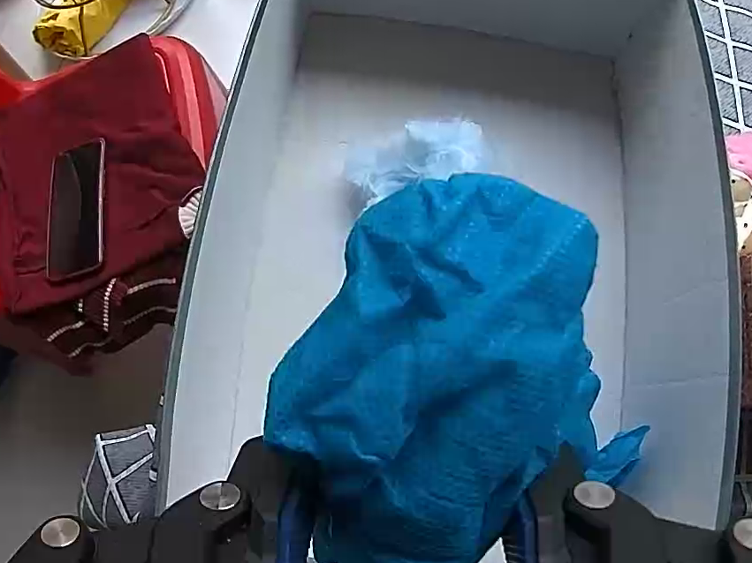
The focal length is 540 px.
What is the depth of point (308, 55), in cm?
30.2
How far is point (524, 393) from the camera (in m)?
0.072
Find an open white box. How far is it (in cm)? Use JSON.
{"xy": [671, 150], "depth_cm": 24.5}
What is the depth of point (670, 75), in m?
0.248
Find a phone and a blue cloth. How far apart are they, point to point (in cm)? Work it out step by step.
Phone: pixel (76, 207), depth ≈ 50.8 cm
Blue cloth: pixel (436, 362), depth ≈ 7.0 cm
Offset across the image ≈ 36.4 cm
Depth offset = 50.8 - 7.0 = 43.8 cm
Total distance = √(offset across the image² + depth offset²) = √(36.4² + 43.8²) = 57.0 cm
